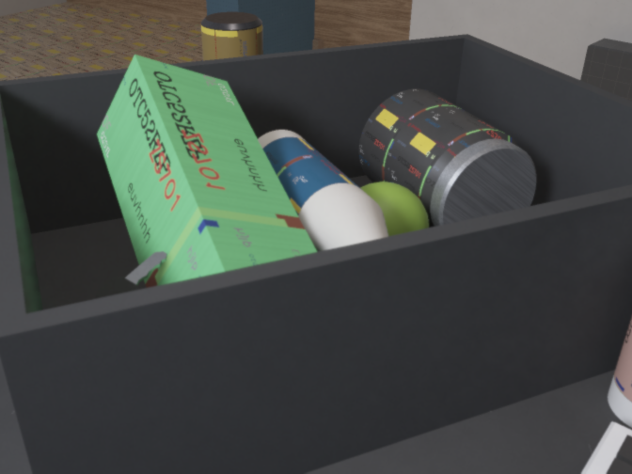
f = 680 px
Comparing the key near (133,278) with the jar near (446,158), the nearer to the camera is the key.
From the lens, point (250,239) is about 35.2 centimetres away.
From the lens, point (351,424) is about 33.3 centimetres away.
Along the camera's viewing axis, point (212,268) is 33.1 centimetres out.
